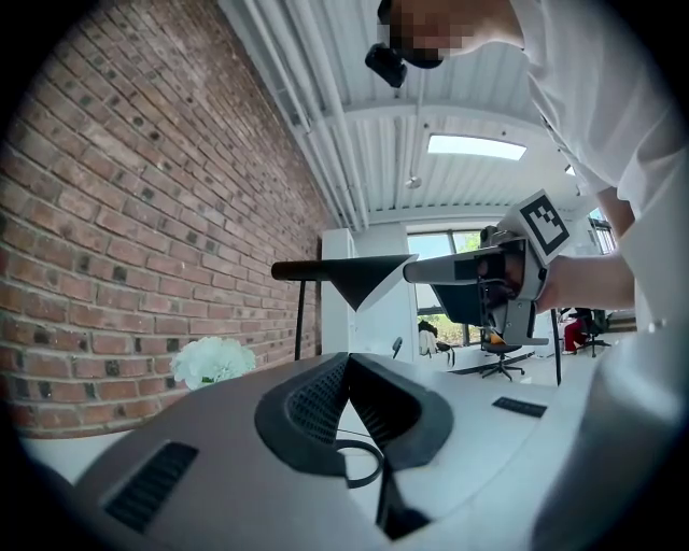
how far away is the point at (444, 351) from the point at (233, 367)
(in centimeters) Just the number.
Answer: 284.4
Which one is less deep in the scene, the point at (269, 245) or the point at (233, 367)?
Answer: point at (233, 367)
What's the range from the camera to the point at (450, 175), in centimeters? Just the number.
Answer: 198.7
Camera distance of the point at (426, 327), in centimeters? Just the number.
Answer: 249.4
Given the point at (465, 143) and the point at (458, 279), return the one farther from the camera.
Answer: point at (465, 143)
Could you estimate how far the point at (444, 351) is from the camera, in centimeters? Just the number.
Answer: 220.3
Estimate, in the real 3D scene, the distance from the point at (458, 279) to the point at (426, 327). (in centimeters) Just the number.
Answer: 279.7
